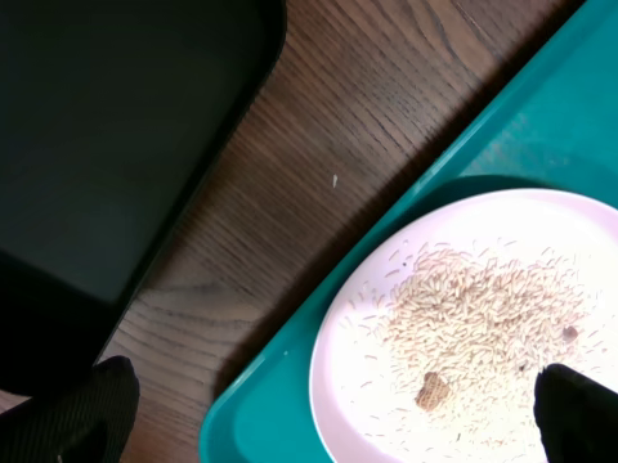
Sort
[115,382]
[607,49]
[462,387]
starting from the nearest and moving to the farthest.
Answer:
[115,382], [607,49], [462,387]

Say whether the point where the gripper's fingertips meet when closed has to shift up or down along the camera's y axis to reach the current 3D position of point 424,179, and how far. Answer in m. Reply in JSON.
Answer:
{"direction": "up", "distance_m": 0.056}

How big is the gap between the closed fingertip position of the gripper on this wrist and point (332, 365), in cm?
10.9

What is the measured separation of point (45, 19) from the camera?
17.1 centimetres

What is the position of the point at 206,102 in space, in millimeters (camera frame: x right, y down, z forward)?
(-43, -54, 180)

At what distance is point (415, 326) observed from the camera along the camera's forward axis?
197 millimetres

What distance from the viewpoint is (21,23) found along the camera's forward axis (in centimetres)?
17.1

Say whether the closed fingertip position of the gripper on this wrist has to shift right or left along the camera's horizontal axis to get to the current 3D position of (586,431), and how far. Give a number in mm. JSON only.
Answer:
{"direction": "right", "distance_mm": 45}

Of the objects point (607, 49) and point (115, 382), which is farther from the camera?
point (607, 49)

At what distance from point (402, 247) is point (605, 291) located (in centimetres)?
10.7

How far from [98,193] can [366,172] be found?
0.390 ft

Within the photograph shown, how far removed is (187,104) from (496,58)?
5.29 inches

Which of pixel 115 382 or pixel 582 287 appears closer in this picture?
pixel 115 382

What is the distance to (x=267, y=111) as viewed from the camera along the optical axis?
0.183 metres

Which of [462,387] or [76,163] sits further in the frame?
[462,387]

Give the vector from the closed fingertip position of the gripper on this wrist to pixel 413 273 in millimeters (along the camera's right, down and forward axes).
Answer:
(42, -15, 94)

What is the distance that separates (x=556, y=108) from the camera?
179 mm

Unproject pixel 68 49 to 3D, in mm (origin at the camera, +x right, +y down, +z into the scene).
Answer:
(-95, -73, 174)

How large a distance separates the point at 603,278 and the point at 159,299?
215 millimetres

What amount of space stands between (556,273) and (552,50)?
100mm

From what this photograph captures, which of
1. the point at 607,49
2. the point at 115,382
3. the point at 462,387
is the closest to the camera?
the point at 115,382

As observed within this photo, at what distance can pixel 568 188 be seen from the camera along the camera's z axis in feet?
0.622

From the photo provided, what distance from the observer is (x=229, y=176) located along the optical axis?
0.191 m

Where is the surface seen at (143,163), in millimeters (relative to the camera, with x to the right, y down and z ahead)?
(-71, -29, 187)

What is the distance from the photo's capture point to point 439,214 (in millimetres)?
175

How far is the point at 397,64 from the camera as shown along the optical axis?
177mm
